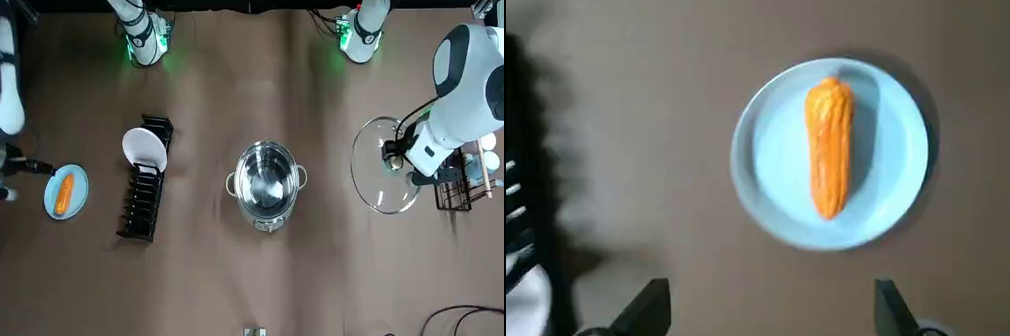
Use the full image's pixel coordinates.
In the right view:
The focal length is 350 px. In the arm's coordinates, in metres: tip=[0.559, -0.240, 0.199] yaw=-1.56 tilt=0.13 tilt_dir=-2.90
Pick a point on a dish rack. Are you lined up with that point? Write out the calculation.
Dish rack: pixel (523, 249)
Spot straight below the gripper: (779, 168)
Gap right in the picture ≈ -0.248 m
Gap up in the picture ≈ -0.069 m
Picture right, in the arm's axes = (cos(yaw), sin(yaw)) = (cos(-1.56), sin(-1.56)) = (0.011, -1.000)
Picture up, in the arm's axes = (-sin(yaw), cos(yaw)) = (1.000, 0.011)
Move = gap right · picture right + gap up · picture up = -0.248 · (0.011, -1.000) + (-0.069) · (1.000, 0.011) = (-0.072, 0.247) m
Goal = tip + move = (0.559, -0.240) + (-0.072, 0.247) = (0.487, 0.007) m
Distance to move = √((-0.072)² + 0.247²) = 0.257 m
Lined up (within 0.02 m)? 0.257 ≥ 0.02, so no
